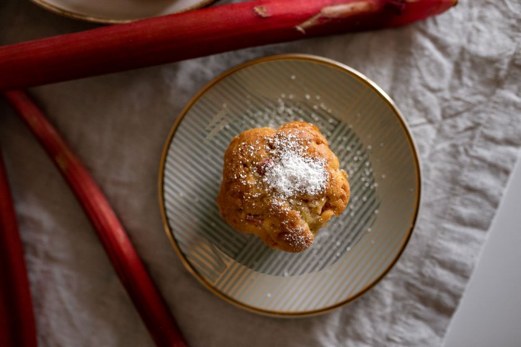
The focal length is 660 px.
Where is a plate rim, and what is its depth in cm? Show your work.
Position in the image: (262, 61)
Opposite edges: (218, 295), (359, 72)
Span in pixels = √((359 − 218)² + (295 − 72)²) = 264 px
Actual span ≈ 15.9 cm
Distance = focal length × actual span ÷ span in pixels = 660 × 15.9 ÷ 264 = 39.8 cm
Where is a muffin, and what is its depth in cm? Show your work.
Position in the image: (281, 184)
Opposite edges: (223, 181), (348, 189)
Span in pixels = √((348 − 223)² + (189 − 181)²) = 125 px
Actual span ≈ 7.0 cm
Distance = focal length × actual span ÷ span in pixels = 660 × 7.0 ÷ 125 = 37.0 cm
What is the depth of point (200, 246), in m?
0.399
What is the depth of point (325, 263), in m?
0.399
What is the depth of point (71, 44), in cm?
38.8
